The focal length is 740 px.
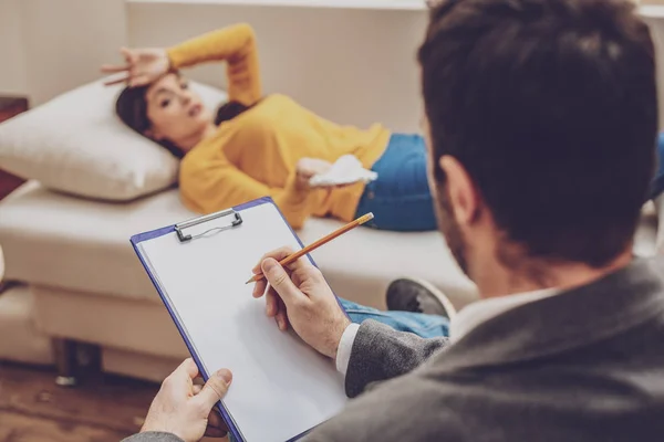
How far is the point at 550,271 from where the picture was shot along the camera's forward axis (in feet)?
2.02

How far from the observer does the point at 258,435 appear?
0.89 metres

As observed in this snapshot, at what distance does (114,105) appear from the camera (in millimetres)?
1889

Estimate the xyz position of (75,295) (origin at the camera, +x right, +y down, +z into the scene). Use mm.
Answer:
(-590, 172, 1696)

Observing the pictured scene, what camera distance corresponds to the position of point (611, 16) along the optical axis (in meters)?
0.56

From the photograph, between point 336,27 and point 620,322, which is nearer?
point 620,322

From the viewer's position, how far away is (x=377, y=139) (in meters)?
1.87

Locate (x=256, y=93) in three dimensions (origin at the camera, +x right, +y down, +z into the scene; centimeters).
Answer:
(-20, -34, 198)

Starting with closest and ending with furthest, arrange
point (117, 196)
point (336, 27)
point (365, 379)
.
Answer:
1. point (365, 379)
2. point (117, 196)
3. point (336, 27)

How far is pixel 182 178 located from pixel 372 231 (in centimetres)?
48

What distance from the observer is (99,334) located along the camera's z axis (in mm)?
1720

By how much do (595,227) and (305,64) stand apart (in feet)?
5.13

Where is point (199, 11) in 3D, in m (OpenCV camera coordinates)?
(-0.37, -0.59, 2.08)

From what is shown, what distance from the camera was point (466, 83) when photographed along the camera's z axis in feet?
1.86

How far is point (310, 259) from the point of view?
1043mm

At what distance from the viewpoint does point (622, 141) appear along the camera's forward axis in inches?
21.6

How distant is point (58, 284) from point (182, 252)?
77cm

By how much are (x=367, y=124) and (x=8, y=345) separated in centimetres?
110

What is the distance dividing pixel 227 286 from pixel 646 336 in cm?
60

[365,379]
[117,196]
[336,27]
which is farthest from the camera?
[336,27]

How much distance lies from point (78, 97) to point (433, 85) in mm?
1496

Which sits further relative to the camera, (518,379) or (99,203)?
(99,203)

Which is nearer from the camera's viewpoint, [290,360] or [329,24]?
[290,360]
